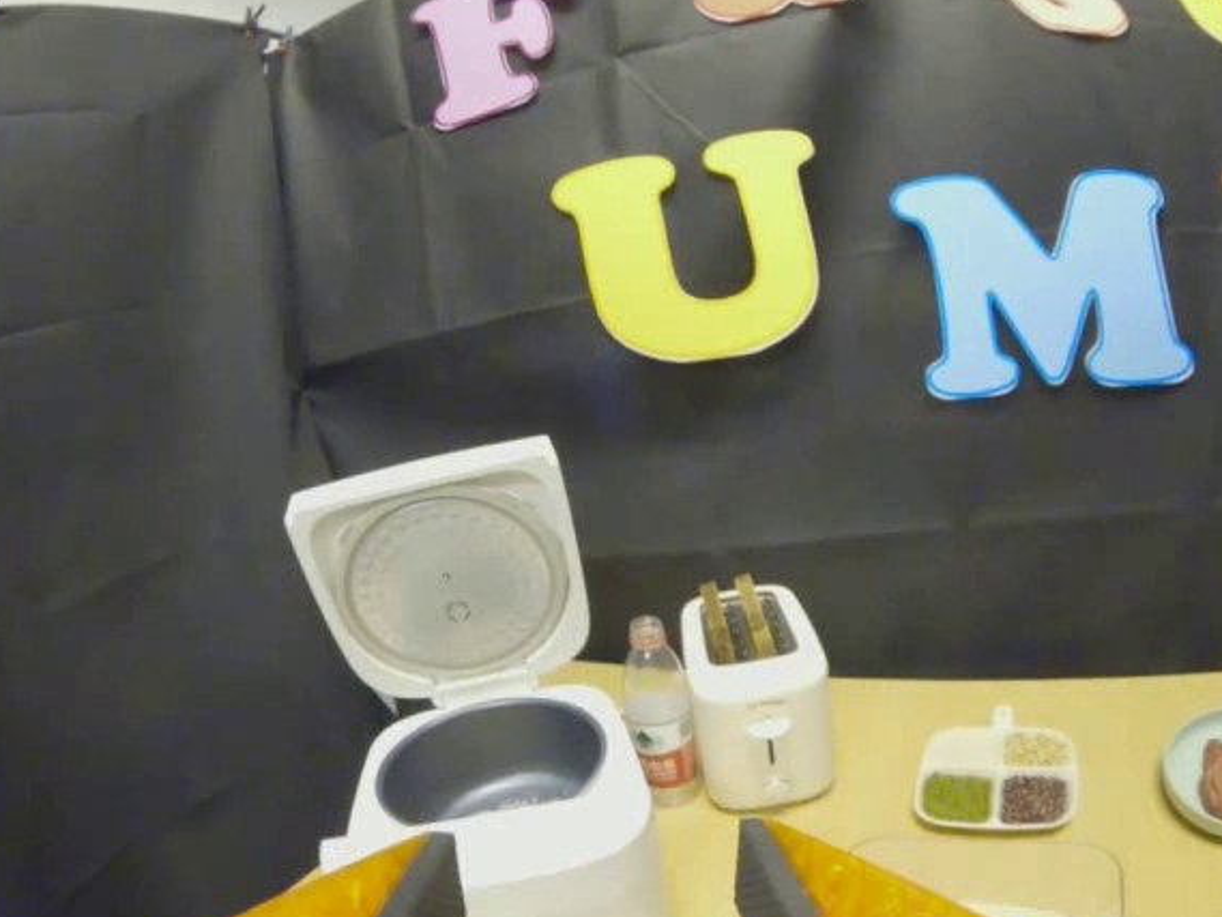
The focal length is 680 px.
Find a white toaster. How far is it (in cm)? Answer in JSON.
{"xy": [767, 694], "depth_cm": 60.1}
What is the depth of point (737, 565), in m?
0.95
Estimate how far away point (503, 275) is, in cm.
93.4
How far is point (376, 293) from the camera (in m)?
1.03
